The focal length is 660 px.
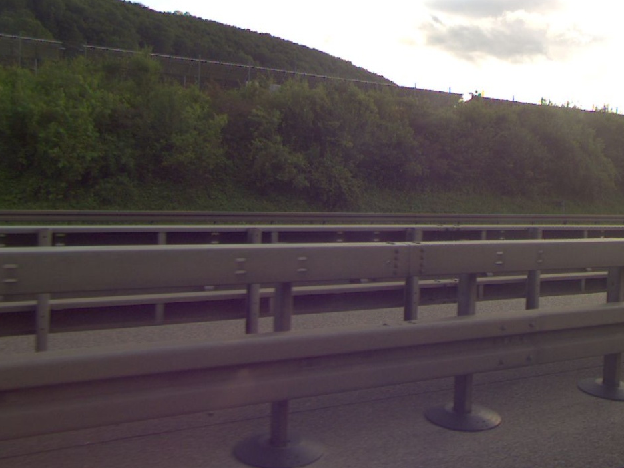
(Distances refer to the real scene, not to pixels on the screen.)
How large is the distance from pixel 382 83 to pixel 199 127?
16481 mm

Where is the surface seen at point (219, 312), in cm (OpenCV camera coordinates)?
(-64, 53, 483)

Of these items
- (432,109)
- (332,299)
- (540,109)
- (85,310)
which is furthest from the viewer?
(540,109)

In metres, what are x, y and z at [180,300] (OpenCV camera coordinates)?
(-0.91, 0.44, 4.83)

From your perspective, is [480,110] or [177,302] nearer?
[177,302]

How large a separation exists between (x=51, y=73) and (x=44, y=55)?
5.09m

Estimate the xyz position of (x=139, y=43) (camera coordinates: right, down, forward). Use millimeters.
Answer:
(-7384, -7978, 29373)

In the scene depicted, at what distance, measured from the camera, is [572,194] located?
1367 inches

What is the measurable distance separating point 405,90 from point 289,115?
45.4 ft

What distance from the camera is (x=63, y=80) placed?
95.6 ft

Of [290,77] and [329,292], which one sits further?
[290,77]

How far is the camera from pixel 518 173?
111ft

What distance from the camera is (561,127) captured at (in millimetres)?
34785

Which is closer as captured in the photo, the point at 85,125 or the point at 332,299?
the point at 332,299

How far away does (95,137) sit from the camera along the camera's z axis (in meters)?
24.1

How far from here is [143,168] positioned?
2610 centimetres

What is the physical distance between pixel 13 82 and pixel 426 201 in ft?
59.2

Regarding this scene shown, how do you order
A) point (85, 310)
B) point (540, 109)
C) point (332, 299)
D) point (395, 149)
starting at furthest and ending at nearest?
point (540, 109)
point (395, 149)
point (332, 299)
point (85, 310)

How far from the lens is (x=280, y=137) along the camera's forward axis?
94.5 feet

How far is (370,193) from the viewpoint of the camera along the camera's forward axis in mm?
29226

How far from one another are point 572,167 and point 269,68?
1739 centimetres

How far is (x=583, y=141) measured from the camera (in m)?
35.1

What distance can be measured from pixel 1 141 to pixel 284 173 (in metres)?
9.94
